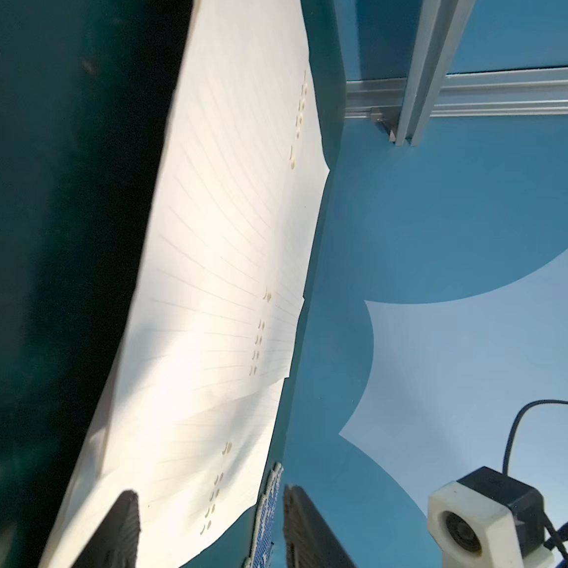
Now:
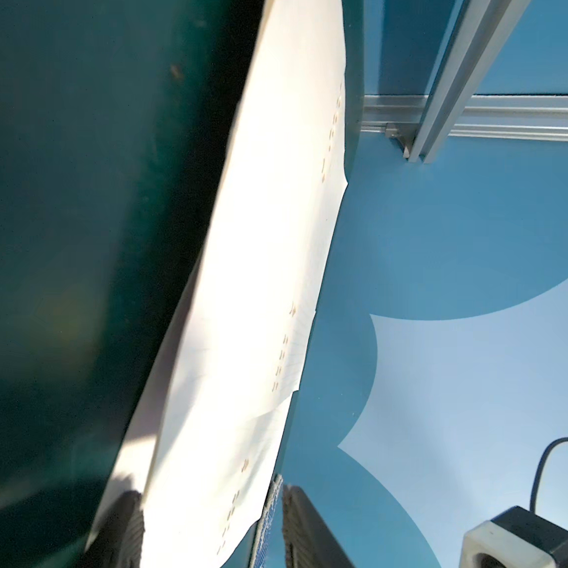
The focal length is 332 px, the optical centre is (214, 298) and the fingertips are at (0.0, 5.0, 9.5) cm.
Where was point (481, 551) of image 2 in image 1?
[445, 509]
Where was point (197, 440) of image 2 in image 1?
[156, 418]
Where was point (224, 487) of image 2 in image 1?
[202, 467]
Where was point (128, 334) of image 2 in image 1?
[64, 313]
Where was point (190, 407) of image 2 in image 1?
[145, 389]
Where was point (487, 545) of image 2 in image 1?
[449, 502]
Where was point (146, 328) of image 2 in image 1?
[85, 309]
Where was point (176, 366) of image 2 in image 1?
[124, 348]
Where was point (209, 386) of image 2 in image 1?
[167, 367]
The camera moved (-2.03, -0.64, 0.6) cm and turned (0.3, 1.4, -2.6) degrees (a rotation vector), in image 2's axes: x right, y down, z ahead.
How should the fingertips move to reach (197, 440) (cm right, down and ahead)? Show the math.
Match in image 1: (156, 418)
Lens distortion: small
Without the rotation = (156, 418) rotated by (-0.3, -1.4, 2.6) degrees = (142, 418)
Parallax in x = 142 - 197 = -55 px
Pixels from centre = 142 - 214 = -72 px
Depth = (focal length · move right - pixels from centre · move ahead) / parallax = (332 · (-2.03) - (-72) · 0.6) / (-55) = (-673.96 - (-43.2)) / (-55) = -630.76 / (-55) = 11.5 cm
Right of the camera ≈ -0.6 cm
Down from the camera ≈ 4.6 cm
Offset = (right, down, depth) - fingertips = (-0.6, 4.6, 11.5) - (0.0, 5.0, 9.5) = (-0.6, -0.4, 2.0) cm
Between the fingers? no
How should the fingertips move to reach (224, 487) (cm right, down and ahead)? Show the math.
Match in image 1: (202, 467)
Lens distortion: small
Without the rotation = (202, 467) rotated by (-0.3, -1.4, 2.6) degrees = (186, 469)
Parallax in x = 186 - 224 = -38 px
Pixels from centre = 186 - 214 = -28 px
Depth = (focal length · move right - pixels from centre · move ahead) / parallax = (332 · (-2.03) - (-28) · 0.6) / (-38) = (-673.96 - (-16.8)) / (-38) = -657.16 / (-38) = 17.3 cm
Right of the camera ≈ 0.5 cm
Down from the camera ≈ 9.2 cm
Offset = (right, down, depth) - fingertips = (0.5, 9.2, 17.3) - (0.0, 5.0, 9.5) = (0.5, 4.2, 7.8) cm
Between the fingers? no
